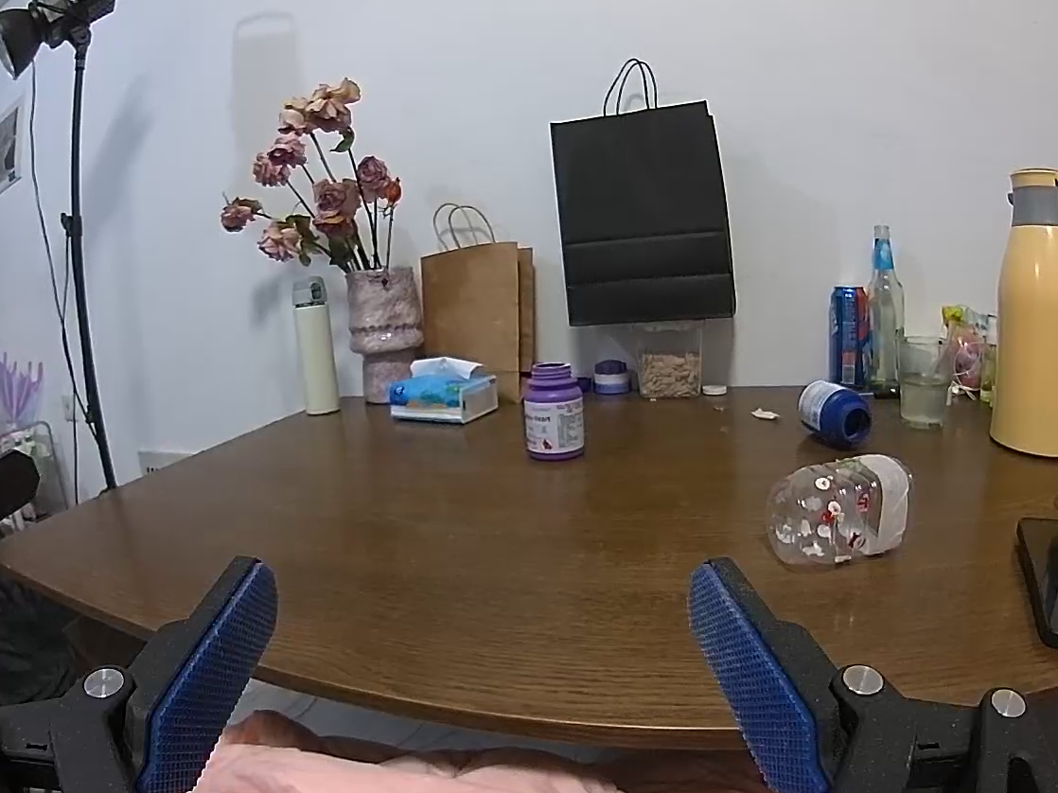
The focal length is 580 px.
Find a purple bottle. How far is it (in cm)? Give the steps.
Location: (555, 413)
Edge pixels: (522, 412), (583, 410)
Apparent size = √((583 - 522)² + (412 - 410)²) = 61 px
Real size ≈ 6.5 cm
Distance from the camera = focal length × real size / apparent size = 580 × 6.5 / 61 = 61.8 cm
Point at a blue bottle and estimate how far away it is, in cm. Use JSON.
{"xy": [834, 411], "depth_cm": 54.3}
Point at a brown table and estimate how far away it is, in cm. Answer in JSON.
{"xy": [493, 590], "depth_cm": 36.4}
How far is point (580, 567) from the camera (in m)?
0.384
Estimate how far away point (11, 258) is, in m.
1.585
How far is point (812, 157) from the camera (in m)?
0.801
